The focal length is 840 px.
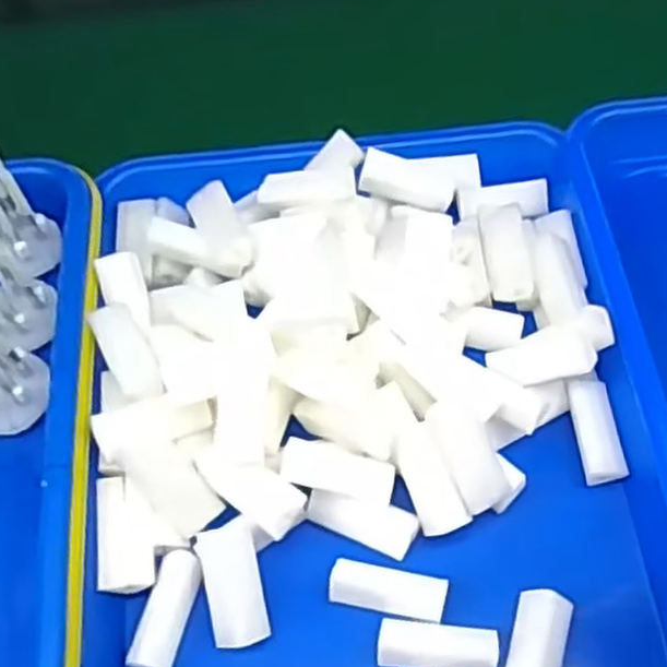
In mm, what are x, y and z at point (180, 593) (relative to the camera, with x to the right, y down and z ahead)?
(-60, 103, 332)

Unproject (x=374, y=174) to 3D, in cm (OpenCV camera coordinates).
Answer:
(2.1, -7.7, 42.2)

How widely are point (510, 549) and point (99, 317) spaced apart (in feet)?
0.661

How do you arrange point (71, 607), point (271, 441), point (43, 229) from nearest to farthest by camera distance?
point (71, 607) < point (271, 441) < point (43, 229)

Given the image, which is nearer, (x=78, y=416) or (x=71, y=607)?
(x=71, y=607)

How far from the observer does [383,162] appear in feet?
1.385

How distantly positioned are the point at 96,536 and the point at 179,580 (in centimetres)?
3.6

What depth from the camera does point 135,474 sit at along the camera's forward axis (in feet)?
1.117

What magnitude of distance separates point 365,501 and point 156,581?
8.8 cm

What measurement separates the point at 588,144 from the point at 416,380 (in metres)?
0.167

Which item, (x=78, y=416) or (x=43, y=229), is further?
(x=43, y=229)

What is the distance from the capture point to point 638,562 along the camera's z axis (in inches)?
12.91

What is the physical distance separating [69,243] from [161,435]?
0.111 metres

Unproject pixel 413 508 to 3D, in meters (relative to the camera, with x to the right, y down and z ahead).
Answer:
(0.033, 0.072, 0.337)

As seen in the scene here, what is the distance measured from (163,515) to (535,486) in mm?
155

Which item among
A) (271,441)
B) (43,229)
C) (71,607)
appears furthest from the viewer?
(43,229)

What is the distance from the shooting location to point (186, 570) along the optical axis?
33.5cm

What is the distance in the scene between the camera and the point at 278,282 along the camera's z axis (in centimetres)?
39.5

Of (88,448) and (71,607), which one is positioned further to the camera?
(88,448)

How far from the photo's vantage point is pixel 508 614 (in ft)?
1.043

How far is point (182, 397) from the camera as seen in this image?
0.344m

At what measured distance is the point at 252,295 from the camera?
1.300 ft

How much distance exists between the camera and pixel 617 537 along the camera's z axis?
0.335m
